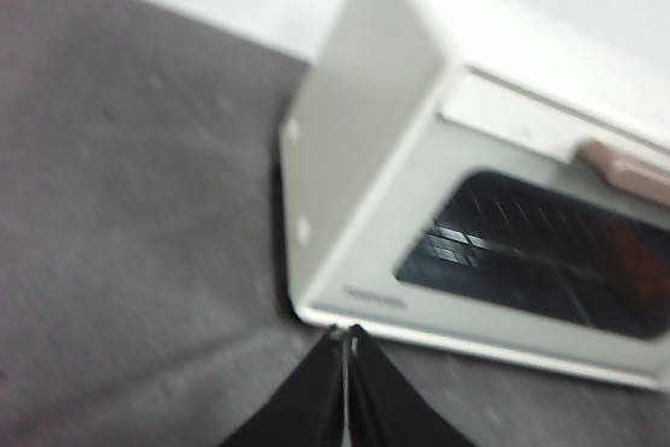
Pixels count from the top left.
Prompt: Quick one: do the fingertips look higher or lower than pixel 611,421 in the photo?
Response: Higher.

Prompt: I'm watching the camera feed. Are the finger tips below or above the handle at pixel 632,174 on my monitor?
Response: Below.

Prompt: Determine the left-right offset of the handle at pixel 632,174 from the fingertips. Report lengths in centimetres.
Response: Right by 12.4 centimetres.

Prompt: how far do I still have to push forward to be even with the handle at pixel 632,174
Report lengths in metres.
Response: ~0.125 metres.

